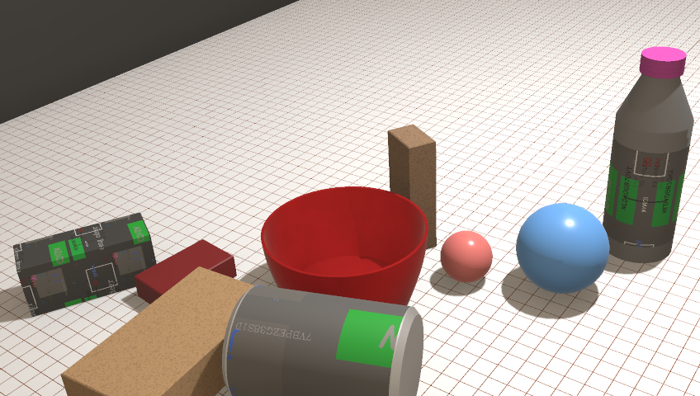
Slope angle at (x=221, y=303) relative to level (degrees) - 0 deg
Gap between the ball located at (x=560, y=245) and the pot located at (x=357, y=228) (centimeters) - 7 cm
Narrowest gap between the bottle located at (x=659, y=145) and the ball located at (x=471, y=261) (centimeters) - 10 cm
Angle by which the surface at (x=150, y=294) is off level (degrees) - 90 deg
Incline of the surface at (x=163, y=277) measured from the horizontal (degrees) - 0 deg
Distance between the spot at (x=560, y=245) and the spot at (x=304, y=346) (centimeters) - 20 cm
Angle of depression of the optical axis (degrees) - 30 deg
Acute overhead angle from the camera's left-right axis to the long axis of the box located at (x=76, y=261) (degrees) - 24 deg
